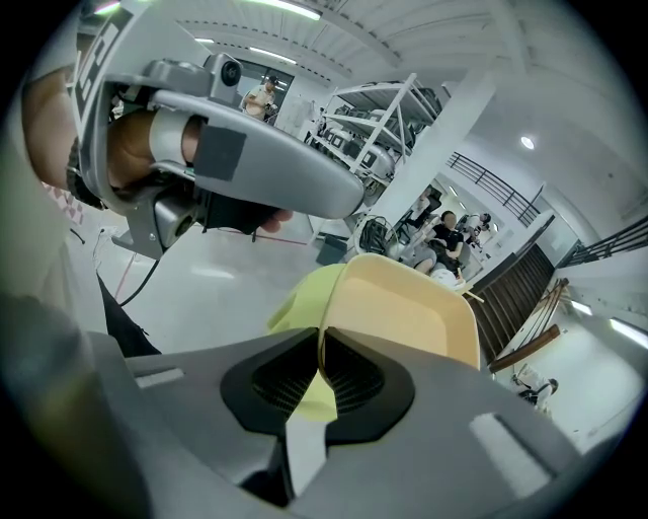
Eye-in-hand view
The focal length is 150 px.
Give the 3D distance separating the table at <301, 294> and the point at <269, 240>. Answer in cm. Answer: About 119.6 cm apart.
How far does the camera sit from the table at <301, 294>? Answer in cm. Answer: 48.5 cm from the camera.
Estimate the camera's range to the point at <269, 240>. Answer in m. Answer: Its depth is about 1.541 m.
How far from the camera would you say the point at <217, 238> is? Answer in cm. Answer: About 125.2 cm.
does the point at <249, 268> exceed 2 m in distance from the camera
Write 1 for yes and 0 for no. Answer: 0
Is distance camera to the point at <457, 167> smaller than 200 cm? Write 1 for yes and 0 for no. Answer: 0
